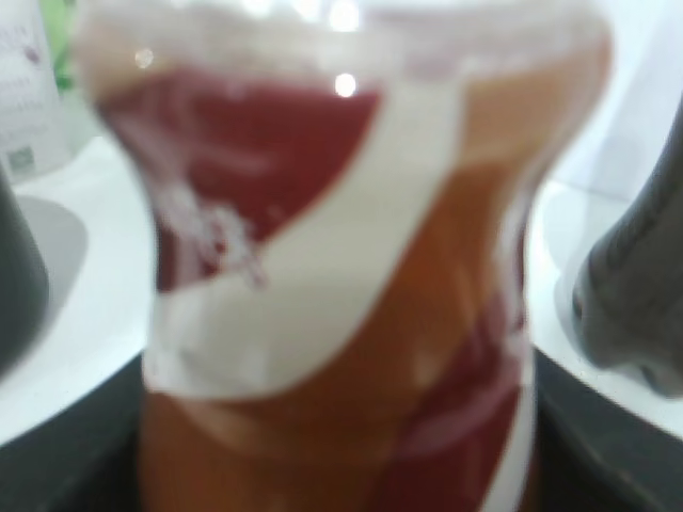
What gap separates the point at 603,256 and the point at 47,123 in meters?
0.242

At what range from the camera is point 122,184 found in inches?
10.84

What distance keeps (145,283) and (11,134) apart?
0.282ft

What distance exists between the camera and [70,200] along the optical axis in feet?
0.857

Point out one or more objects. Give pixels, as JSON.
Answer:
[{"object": "brown-red coffee bottle", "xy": [342, 268]}]

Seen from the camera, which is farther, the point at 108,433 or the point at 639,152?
the point at 639,152

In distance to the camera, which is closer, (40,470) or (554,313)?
(40,470)

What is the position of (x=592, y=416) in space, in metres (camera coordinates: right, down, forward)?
(0.036, 0.026, 0.075)

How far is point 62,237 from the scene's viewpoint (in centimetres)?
24.1

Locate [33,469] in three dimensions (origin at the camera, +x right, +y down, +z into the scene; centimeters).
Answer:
(-3.8, 2.8, 6.4)

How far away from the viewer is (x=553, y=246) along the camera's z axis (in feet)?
0.909

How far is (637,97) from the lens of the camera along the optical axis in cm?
26.7

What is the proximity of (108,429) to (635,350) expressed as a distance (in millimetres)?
181

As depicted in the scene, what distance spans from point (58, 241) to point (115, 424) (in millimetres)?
192

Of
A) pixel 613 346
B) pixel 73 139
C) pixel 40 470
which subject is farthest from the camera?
pixel 73 139

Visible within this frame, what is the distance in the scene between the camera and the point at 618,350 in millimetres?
193

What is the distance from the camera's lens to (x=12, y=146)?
22.9cm

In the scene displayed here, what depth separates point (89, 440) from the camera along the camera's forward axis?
7.0 centimetres
